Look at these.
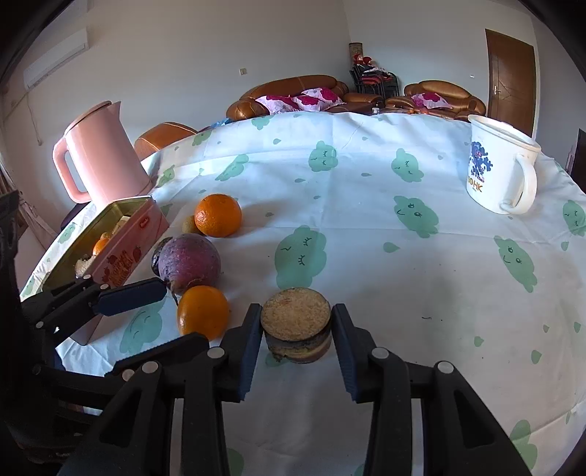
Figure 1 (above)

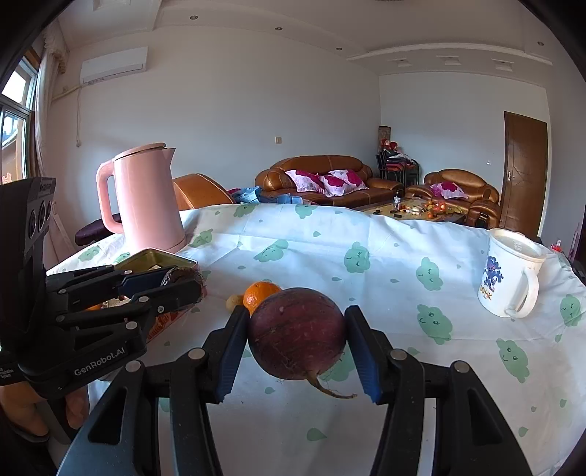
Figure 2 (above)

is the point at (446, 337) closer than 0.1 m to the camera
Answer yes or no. No.
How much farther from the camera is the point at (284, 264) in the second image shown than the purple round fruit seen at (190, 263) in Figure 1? 0.21 m.
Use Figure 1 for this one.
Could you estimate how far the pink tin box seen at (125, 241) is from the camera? 0.20 m.
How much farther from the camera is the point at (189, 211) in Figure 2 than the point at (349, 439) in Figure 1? 0.43 m.
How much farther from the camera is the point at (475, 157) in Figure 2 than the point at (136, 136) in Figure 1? 0.94 m.
